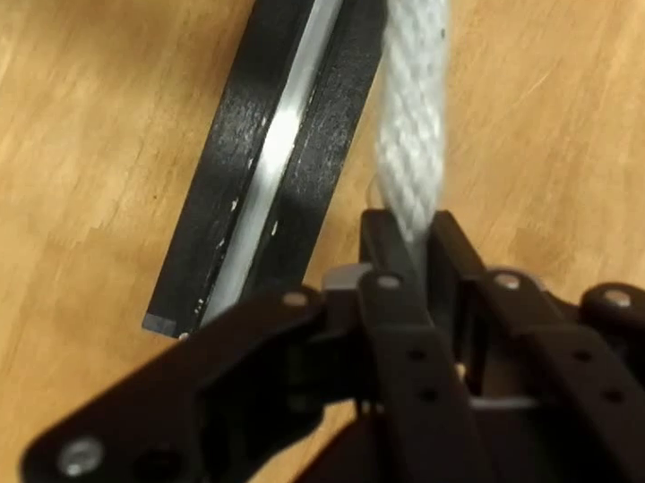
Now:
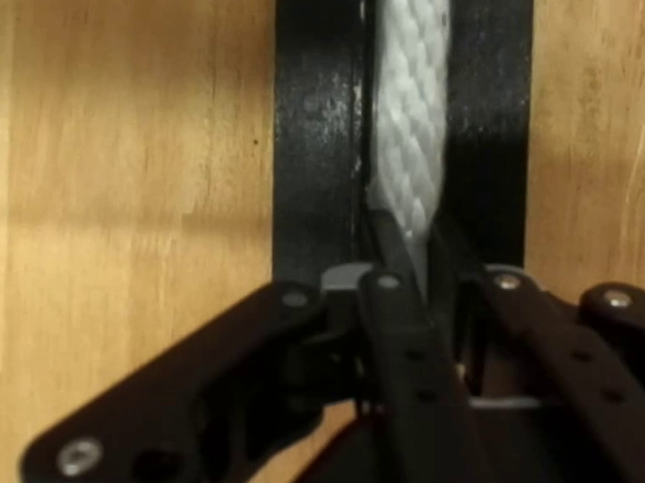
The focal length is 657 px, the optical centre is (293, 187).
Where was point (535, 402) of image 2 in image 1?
on the gripper
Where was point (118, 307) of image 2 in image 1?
[23, 274]
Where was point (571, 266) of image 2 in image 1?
hidden
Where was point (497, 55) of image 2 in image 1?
[308, 216]
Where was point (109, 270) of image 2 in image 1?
[25, 248]
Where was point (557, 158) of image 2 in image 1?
[326, 264]
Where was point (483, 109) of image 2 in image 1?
[293, 240]
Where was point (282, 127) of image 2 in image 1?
[186, 213]
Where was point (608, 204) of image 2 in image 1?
hidden
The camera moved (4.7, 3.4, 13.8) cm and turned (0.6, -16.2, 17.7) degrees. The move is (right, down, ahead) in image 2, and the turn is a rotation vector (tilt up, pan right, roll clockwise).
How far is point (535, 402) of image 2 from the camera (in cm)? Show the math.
In image 1: it moves with the camera, so can't triangulate
Depth: about 9.7 cm
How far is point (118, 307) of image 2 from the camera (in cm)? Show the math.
In image 1: (23, 274)
Lens distortion: small
Corrected for the turn = (23, 274) rotated by (-0.6, 16.2, -17.7) degrees = (256, 321)
Disparity in x = 256 - 118 = 138 px
Pixels from centre = 256 - 293 = -37 px
Depth = (focal length * move right - pixels from centre * move ahead) / disparity = (657 * 4.7 - (-37) * 13.8) / 138 = (3087.9 - (-510.6)) / 138 = 3598.5 / 138 = 26.1 cm
